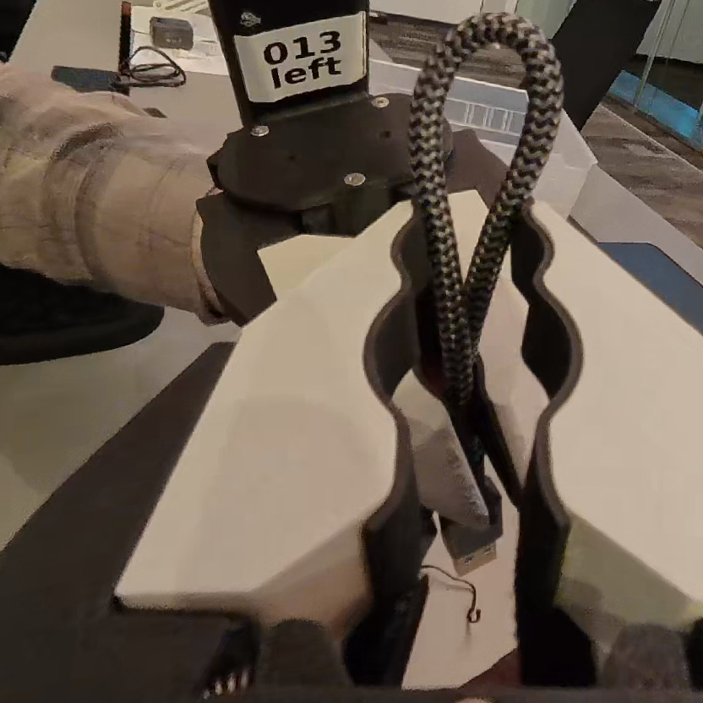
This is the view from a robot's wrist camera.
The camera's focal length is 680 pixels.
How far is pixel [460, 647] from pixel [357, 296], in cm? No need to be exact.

About 26 centimetres.

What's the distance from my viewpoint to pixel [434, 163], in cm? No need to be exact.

Roughly 12 centimetres from the viewpoint.

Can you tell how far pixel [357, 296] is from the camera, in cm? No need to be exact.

Close to 10 centimetres.

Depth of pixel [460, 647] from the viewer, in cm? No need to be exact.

About 32 centimetres.

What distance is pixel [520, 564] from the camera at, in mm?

Somewhere near 345 millimetres.

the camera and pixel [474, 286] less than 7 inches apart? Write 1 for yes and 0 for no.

1

